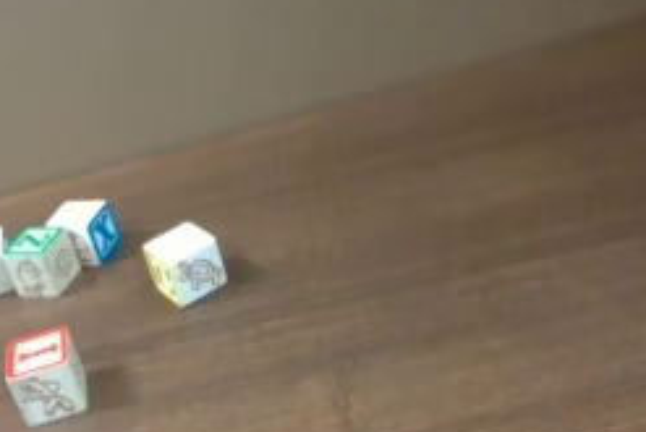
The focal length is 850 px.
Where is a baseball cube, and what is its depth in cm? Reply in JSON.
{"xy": [40, 357], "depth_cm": 39.2}
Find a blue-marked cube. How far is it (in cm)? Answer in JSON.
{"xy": [87, 218], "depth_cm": 50.5}
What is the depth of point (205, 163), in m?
0.597
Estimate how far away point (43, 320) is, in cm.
47.6
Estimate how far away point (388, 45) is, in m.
0.614
